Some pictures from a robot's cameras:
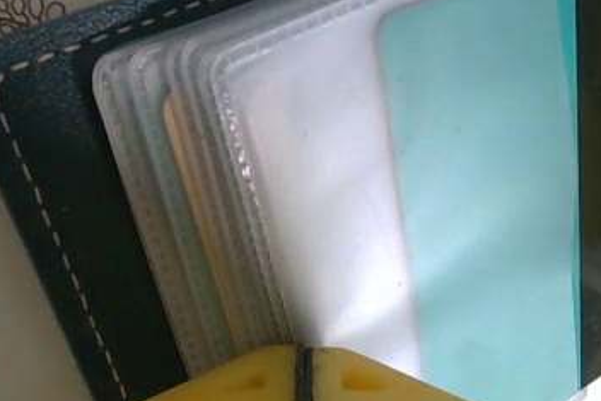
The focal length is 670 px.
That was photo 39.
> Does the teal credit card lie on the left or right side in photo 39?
Right.
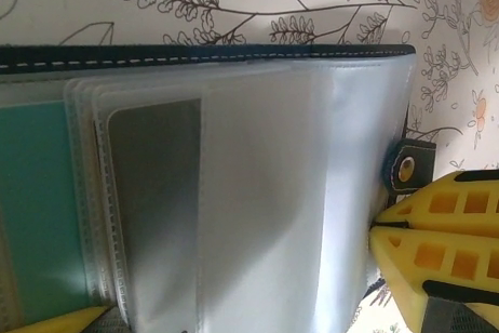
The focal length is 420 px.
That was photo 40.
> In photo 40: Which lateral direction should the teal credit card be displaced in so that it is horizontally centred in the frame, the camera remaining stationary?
Right.
